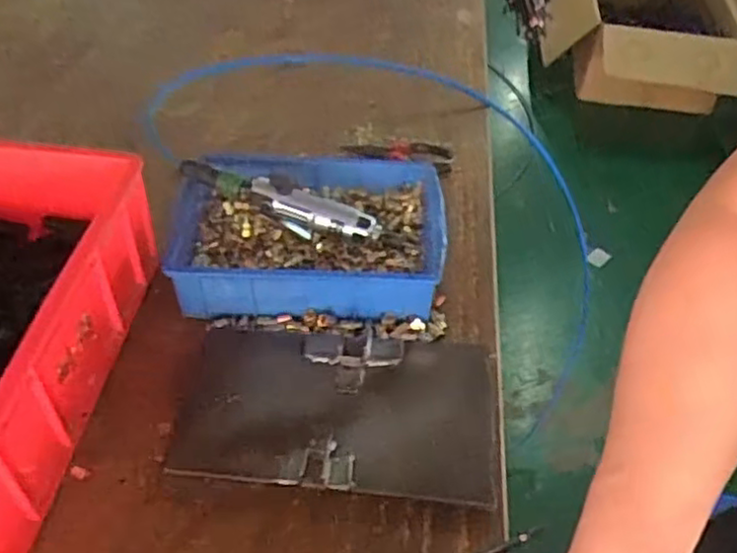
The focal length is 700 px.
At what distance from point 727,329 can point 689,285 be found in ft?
0.102

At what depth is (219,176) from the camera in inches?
32.30

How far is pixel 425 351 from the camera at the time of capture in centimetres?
73.9

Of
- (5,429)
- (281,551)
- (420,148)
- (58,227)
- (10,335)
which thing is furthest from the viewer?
(420,148)

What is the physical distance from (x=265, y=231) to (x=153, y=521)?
0.354m

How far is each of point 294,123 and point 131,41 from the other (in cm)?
40.8

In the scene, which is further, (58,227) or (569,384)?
(569,384)

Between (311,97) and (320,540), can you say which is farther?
(311,97)

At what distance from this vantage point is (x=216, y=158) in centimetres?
86.5

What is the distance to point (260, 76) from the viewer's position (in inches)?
40.01

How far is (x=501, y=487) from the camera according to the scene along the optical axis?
65.2 centimetres

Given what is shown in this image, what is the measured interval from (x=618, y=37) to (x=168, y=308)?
1.899m

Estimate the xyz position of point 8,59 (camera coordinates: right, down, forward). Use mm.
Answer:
(-593, -357, 1169)

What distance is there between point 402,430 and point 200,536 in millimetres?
206

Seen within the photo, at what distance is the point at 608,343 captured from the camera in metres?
1.748

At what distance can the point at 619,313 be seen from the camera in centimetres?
187.1

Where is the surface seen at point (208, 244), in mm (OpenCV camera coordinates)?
(-186, -37, 818)

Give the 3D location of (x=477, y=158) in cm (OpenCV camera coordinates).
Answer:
(15.9, -17.3, 102.2)

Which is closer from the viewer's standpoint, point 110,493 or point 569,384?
point 110,493

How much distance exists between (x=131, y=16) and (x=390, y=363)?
94.8 centimetres

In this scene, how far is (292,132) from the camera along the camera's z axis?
1.168 metres

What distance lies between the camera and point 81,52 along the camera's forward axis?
1.186 meters

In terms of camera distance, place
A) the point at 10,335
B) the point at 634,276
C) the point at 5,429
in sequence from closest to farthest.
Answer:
the point at 5,429, the point at 10,335, the point at 634,276
